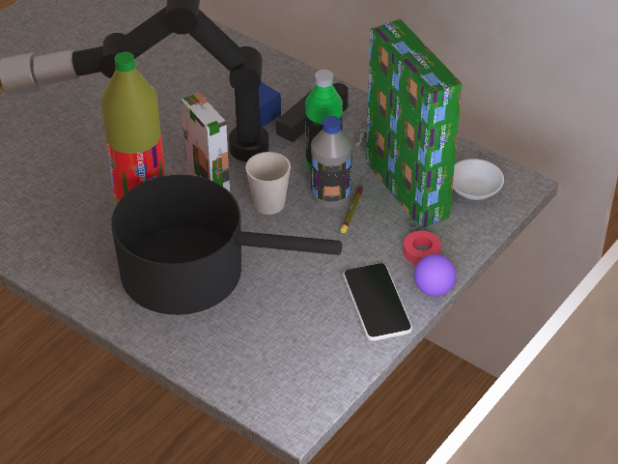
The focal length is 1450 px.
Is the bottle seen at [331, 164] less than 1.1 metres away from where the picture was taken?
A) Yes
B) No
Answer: B)
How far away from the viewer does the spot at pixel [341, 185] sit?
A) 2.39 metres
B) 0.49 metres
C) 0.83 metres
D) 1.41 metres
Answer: A)
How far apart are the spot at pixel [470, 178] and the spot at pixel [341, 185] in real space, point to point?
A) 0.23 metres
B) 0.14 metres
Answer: A)
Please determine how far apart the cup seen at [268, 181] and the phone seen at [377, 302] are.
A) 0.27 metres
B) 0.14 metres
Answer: A)
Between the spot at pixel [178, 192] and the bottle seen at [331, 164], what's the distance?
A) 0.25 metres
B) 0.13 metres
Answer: A)
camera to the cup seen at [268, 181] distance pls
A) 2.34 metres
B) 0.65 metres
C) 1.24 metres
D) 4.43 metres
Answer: A)
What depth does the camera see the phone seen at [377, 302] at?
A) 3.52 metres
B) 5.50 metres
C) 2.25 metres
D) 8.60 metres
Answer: C)
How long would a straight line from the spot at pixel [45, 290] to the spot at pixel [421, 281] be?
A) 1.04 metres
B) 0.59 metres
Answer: B)
